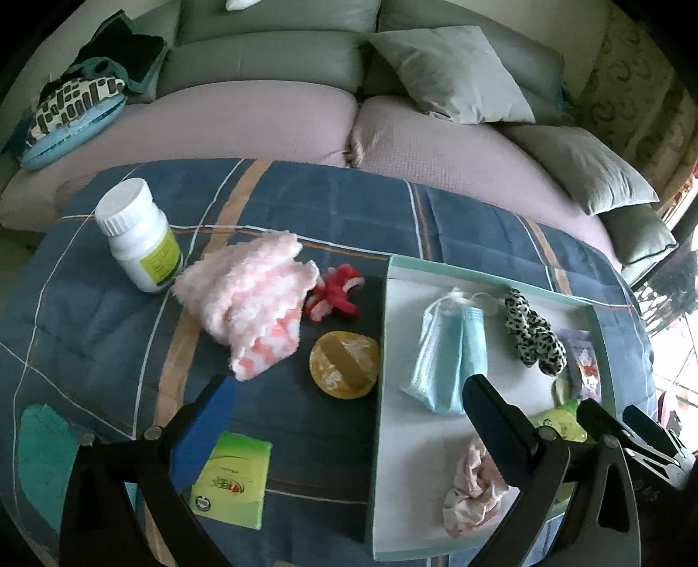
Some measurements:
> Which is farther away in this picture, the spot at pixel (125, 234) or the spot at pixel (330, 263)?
The spot at pixel (330, 263).
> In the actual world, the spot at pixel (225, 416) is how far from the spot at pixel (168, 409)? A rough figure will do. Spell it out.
Eleven centimetres.
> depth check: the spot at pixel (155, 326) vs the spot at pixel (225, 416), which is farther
The spot at pixel (155, 326).
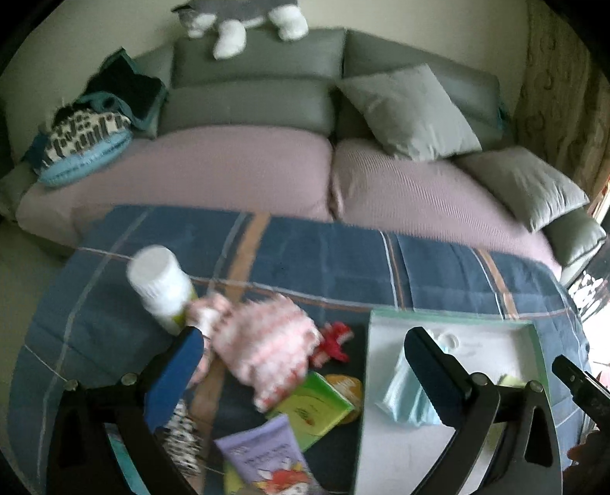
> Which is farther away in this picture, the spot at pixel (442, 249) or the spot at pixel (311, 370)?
The spot at pixel (442, 249).
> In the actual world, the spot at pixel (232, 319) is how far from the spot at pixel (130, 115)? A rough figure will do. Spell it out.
One hundred centimetres.
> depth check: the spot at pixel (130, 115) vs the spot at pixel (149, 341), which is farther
The spot at pixel (130, 115).
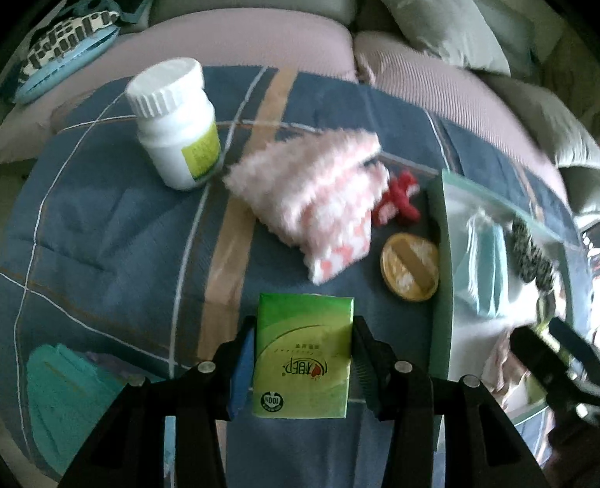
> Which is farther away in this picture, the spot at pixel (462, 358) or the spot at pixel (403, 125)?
The spot at pixel (403, 125).
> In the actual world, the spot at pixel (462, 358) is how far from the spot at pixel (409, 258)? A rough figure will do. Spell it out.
Ten centimetres.
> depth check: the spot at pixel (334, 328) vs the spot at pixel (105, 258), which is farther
The spot at pixel (105, 258).
